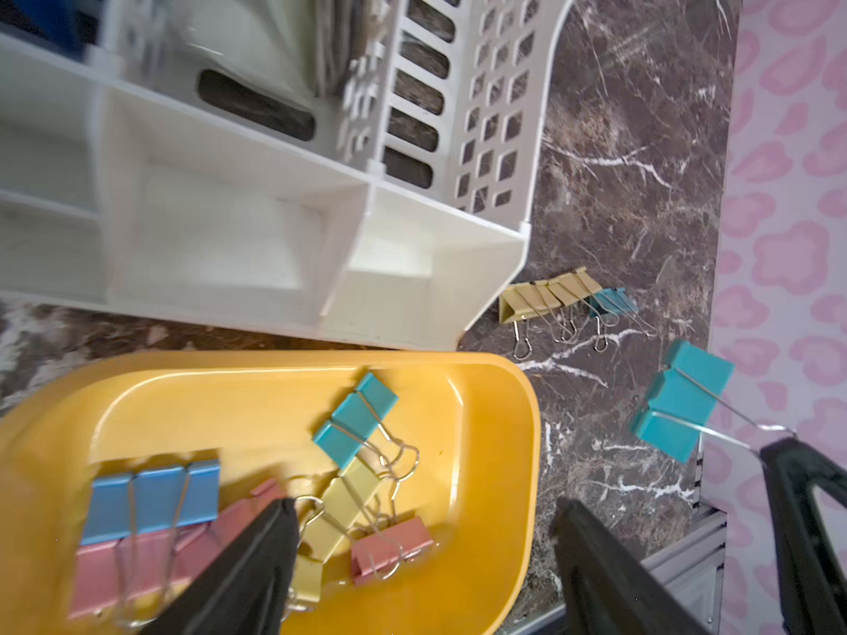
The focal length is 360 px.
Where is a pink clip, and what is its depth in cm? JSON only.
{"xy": [375, 554], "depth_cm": 22.4}
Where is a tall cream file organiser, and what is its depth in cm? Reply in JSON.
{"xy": [110, 197], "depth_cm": 11.3}
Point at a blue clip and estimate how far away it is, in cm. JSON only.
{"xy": [106, 525], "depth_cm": 15.7}
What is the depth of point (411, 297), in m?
0.24
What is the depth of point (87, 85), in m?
0.10
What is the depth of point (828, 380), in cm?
44.6
